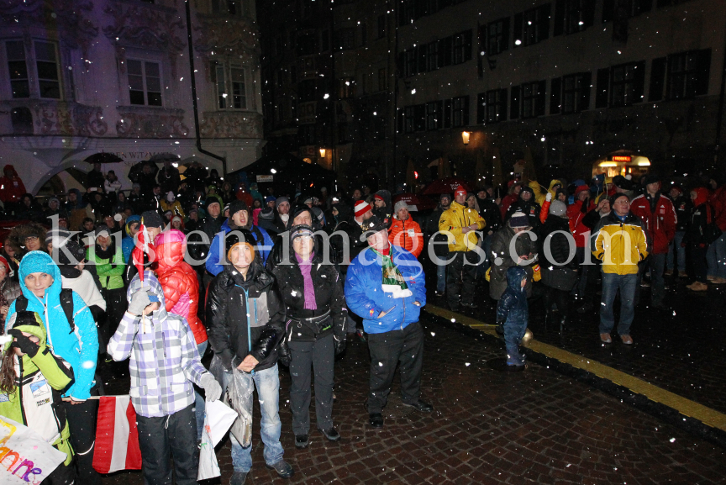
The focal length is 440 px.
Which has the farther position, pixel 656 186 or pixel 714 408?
pixel 656 186

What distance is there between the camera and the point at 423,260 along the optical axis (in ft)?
43.3

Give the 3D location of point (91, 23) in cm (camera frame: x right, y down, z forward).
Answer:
(-1037, -835, 1648)

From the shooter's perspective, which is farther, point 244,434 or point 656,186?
point 656,186

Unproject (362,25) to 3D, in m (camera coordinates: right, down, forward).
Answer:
(-0.08, -17.27, 35.53)

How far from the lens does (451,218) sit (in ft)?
27.2

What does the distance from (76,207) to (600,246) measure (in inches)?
509

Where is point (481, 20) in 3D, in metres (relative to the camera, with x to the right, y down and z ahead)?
(6.57, -12.42, 25.30)

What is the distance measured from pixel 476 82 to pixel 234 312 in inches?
1007

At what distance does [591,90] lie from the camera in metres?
20.8

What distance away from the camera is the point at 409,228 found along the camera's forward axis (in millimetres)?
7056

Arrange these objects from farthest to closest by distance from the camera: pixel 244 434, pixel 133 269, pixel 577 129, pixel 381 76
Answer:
pixel 381 76 > pixel 577 129 > pixel 133 269 > pixel 244 434

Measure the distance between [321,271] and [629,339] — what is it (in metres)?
4.84

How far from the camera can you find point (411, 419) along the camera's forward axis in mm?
4759

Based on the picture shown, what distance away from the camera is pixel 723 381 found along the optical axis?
5.32m

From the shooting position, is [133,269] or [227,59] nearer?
[133,269]

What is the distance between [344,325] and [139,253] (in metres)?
1.96

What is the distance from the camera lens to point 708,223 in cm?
910

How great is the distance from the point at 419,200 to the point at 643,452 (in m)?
11.1

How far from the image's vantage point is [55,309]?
301 cm

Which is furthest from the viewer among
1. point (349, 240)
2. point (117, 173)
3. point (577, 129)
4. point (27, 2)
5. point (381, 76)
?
point (381, 76)

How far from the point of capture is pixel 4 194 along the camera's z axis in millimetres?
12110

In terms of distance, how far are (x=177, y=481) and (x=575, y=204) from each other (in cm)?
849
